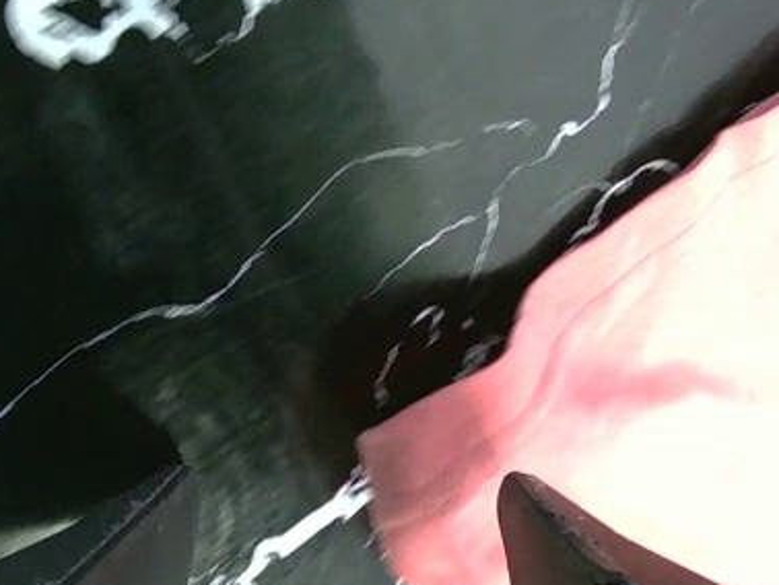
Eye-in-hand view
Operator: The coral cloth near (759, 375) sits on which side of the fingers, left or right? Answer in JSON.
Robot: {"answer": "right"}
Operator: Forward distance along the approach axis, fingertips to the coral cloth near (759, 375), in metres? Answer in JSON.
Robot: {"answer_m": 0.075}
